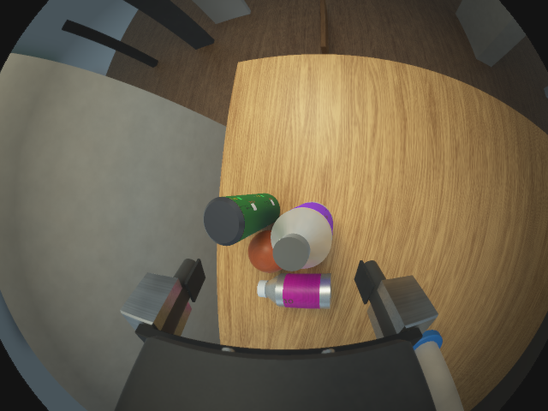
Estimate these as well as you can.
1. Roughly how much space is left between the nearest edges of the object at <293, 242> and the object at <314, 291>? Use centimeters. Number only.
4.5
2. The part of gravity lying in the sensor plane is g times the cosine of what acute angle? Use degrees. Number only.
71
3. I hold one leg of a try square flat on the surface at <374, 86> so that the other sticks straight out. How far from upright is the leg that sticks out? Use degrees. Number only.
0
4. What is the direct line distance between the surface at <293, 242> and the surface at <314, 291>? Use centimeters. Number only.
14.2
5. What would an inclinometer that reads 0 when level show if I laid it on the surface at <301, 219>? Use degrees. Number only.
57
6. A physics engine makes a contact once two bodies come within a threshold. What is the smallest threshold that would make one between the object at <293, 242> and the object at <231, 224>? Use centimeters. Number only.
2.1
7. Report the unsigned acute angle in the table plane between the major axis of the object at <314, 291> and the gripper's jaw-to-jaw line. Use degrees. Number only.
6
